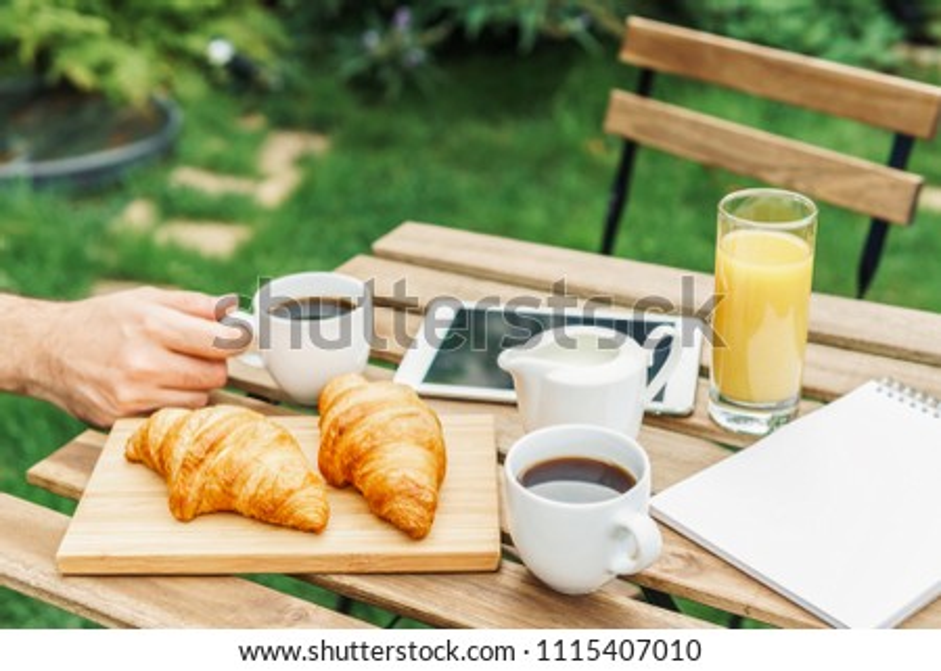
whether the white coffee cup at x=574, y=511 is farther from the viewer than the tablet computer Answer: No
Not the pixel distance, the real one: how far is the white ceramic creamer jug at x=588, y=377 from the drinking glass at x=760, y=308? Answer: 13 centimeters
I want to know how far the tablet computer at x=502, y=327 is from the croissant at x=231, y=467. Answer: 31 centimeters
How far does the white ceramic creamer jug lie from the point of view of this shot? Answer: 121 centimeters
